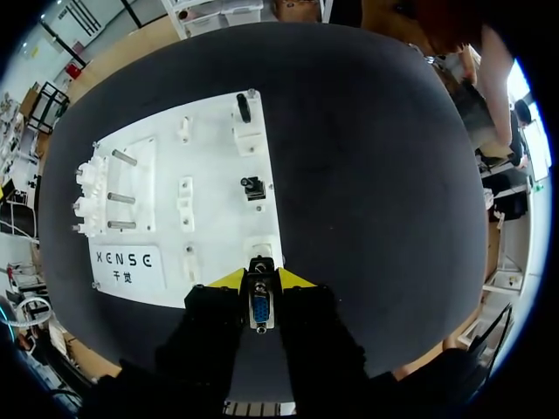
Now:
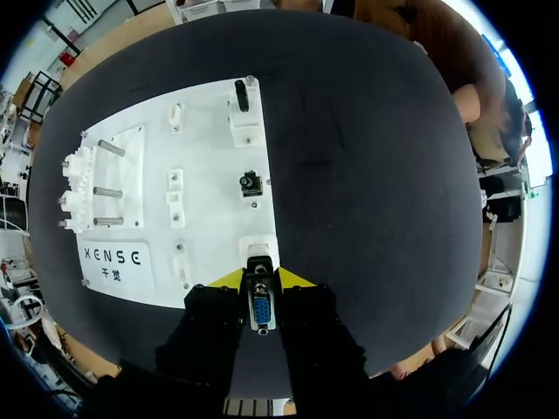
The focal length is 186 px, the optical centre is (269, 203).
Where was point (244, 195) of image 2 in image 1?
[249, 199]
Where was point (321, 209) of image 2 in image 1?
[322, 212]
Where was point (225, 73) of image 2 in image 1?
[229, 87]
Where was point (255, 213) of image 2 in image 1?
[259, 216]
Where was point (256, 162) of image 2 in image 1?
[259, 169]
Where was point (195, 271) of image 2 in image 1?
[203, 272]
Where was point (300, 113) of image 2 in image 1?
[300, 122]
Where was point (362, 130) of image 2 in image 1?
[359, 135]
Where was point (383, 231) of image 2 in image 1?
[384, 231]
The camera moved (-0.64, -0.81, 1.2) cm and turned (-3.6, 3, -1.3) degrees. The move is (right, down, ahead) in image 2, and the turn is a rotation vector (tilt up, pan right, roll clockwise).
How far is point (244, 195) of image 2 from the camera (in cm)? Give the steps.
In image 1: (249, 199)
Lens distortion: small
With the camera's turn undone = (249, 199) rotated by (3.6, -3, 1.3) degrees = (239, 187)
Disparity in y = 187 − 195 = -8 px, too small to triangulate
Depth ≈ 15.6 cm
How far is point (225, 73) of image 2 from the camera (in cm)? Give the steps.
In image 1: (229, 87)
Lens distortion: too large to triangulate
Depth ≈ 18.8 cm
